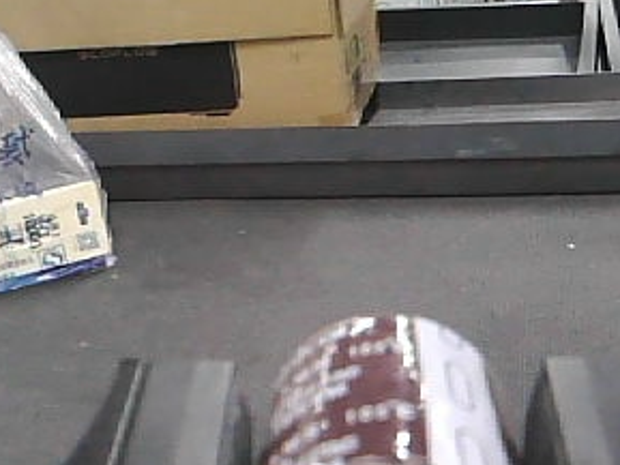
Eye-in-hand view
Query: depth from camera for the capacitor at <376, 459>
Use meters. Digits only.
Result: 0.094
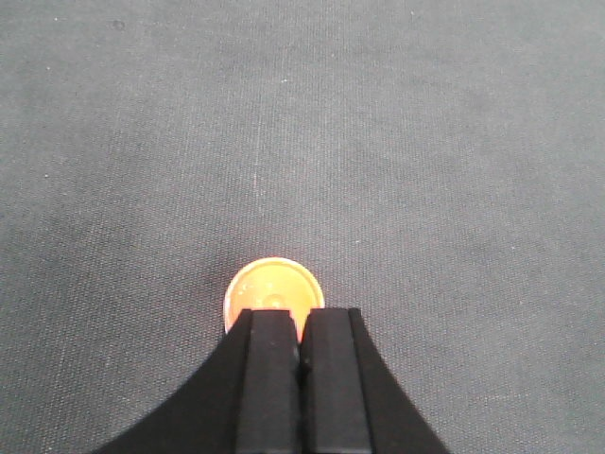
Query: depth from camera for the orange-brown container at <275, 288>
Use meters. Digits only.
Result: 0.221
